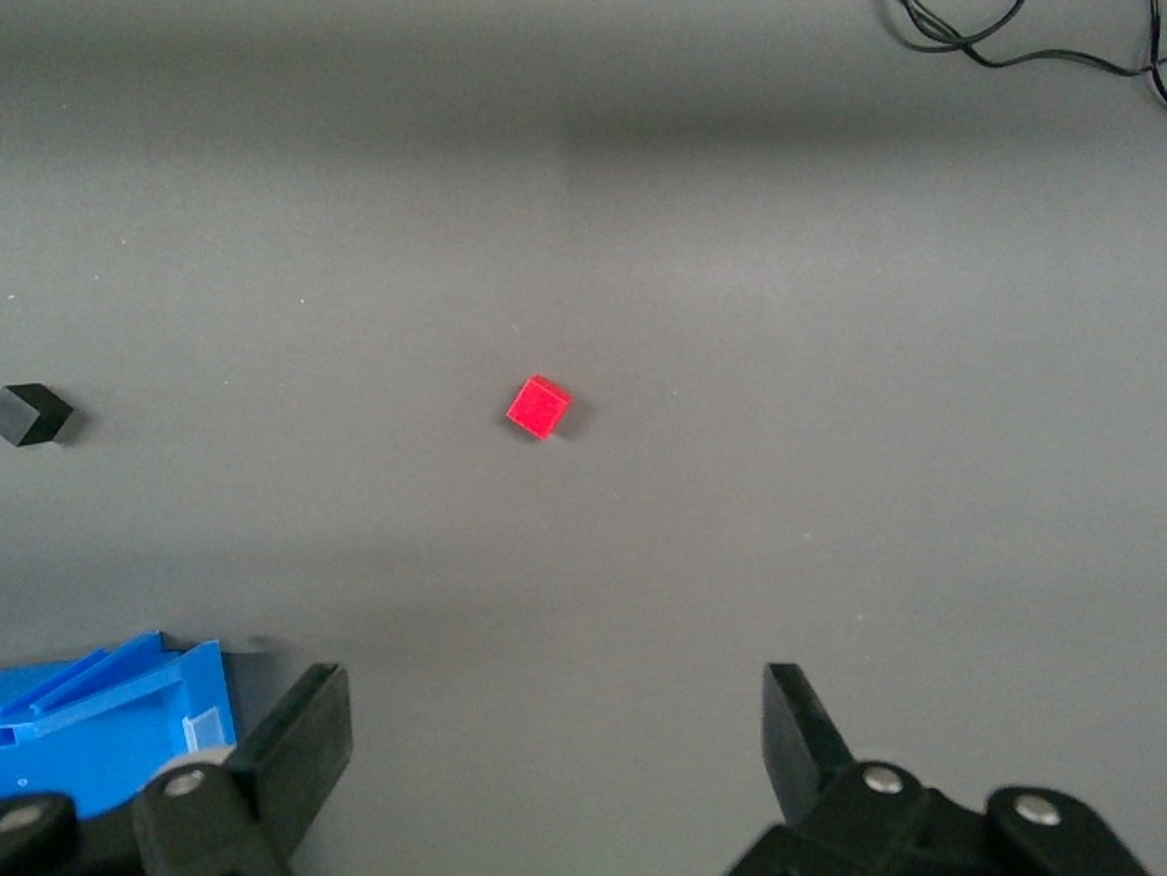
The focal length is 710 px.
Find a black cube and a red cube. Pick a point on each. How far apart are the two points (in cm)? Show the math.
Black cube: pixel (31, 415), depth: about 54.7 cm
Red cube: pixel (537, 407), depth: about 55.8 cm
Offset in the image plane: about 39.5 cm
Depth offset = 55.8 - 54.7 = 1.1 cm
Distance = sqrt(offset in the image plane^2 + depth offset^2) = sqrt(39.5^2 + 1.1^2) = 39.5 cm
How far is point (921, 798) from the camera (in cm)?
10.0
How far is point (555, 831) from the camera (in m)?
0.627
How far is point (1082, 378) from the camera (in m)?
0.577
